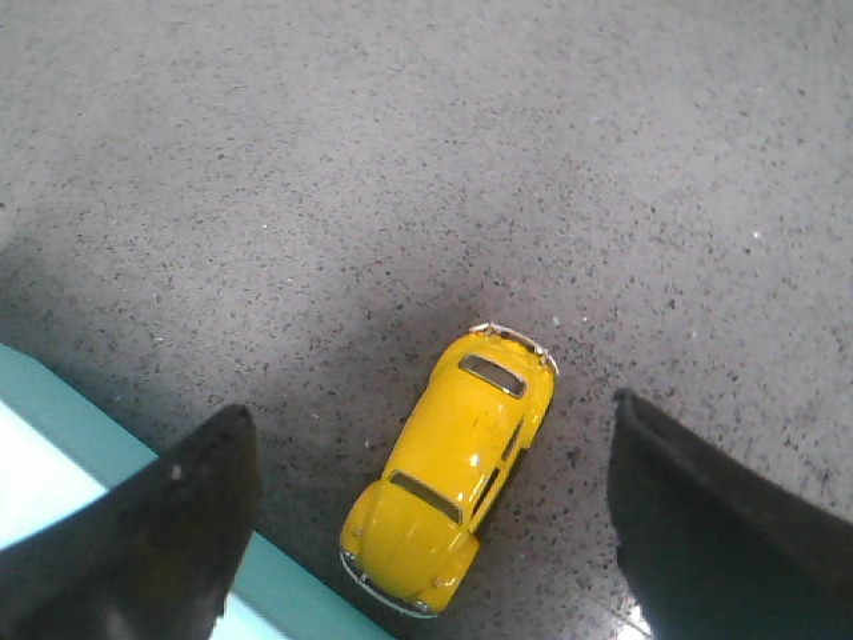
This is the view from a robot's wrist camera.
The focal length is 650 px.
Euclidean distance to the beetle near (453,467) from fingertips: 11.5 centimetres
